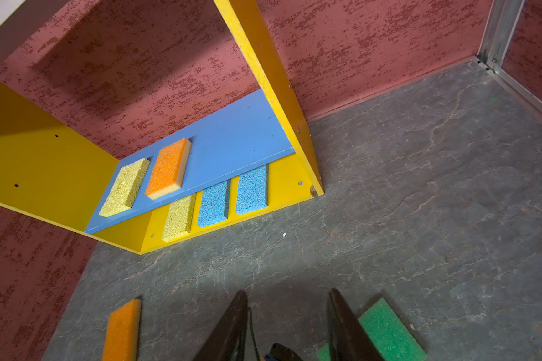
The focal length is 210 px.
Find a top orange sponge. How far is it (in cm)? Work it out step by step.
Position in the image: (165, 180)
Edge pixels: (160, 196), (179, 140)
Span in pixels = sqrt((179 - 160)^2 + (196 - 140)^2) = 59 px
Physical span: about 11.8 cm
Depth = focal length * physical span / span in pixels = 210 * 11.8 / 59 = 42.0 cm
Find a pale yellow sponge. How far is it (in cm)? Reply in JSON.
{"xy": [177, 227], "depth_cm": 51.8}
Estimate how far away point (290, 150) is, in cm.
33.0
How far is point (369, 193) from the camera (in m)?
0.392
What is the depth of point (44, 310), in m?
0.587
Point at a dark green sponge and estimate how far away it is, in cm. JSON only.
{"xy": [403, 353], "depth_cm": 25.1}
